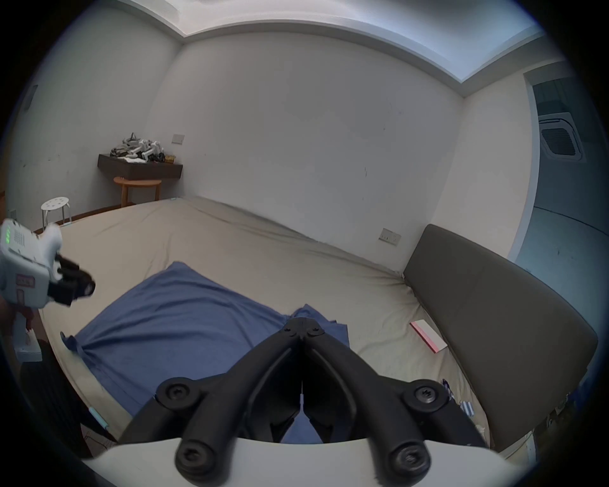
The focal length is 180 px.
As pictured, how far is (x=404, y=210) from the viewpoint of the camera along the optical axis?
1282mm

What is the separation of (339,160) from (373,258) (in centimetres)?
83.4

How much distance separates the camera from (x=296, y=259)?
0.997 meters

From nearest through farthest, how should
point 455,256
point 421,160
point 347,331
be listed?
point 347,331 < point 455,256 < point 421,160

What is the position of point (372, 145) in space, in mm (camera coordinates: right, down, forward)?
(514, -747, 1178)

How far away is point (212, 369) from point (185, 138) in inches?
75.84

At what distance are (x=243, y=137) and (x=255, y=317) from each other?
1.394 meters

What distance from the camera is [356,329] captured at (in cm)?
61.1

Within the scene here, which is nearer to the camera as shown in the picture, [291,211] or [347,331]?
[347,331]

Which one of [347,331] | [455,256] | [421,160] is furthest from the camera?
[421,160]

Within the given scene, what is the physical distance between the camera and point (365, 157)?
121.2cm

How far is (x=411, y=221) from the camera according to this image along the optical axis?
1.299 meters

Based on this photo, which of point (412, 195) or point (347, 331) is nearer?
point (347, 331)

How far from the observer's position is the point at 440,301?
0.817 m

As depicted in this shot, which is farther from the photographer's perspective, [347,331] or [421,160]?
[421,160]

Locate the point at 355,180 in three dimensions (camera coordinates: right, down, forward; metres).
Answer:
(0.387, -0.482, 1.276)

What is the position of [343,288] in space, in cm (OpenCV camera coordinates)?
(19.1, 22.5, 86.4)

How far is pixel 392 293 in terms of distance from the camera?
1011 millimetres

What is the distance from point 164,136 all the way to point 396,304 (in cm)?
257.5

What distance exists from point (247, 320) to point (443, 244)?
122.1 centimetres

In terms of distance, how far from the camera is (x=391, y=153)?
117.1 cm

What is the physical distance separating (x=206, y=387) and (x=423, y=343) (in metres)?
0.905

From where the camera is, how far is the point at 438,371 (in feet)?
1.496
